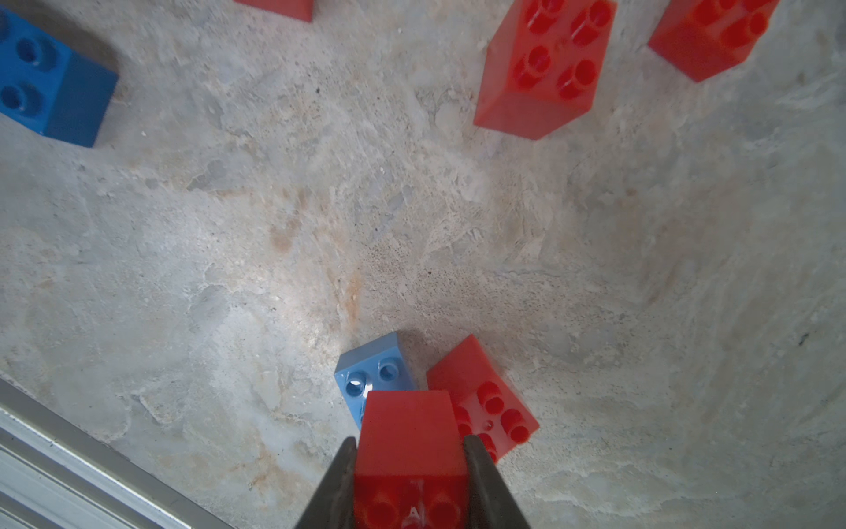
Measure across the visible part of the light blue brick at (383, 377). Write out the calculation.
Physical span ≈ 3.0 cm
Opposite edges: (342, 395), (407, 367)
Apparent span = √((407 − 342)² + (395 − 367)²) = 71 px
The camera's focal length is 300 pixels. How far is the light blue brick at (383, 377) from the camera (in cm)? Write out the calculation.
Depth = focal length × physical span / apparent span = 300 × 3.0 / 71 = 12.7 cm
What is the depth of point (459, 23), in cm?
12.9
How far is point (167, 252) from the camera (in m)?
0.14
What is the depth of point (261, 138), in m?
0.13
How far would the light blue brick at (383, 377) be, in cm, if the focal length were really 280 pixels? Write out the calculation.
Depth = focal length × physical span / apparent span = 280 × 3.0 / 71 = 11.8 cm
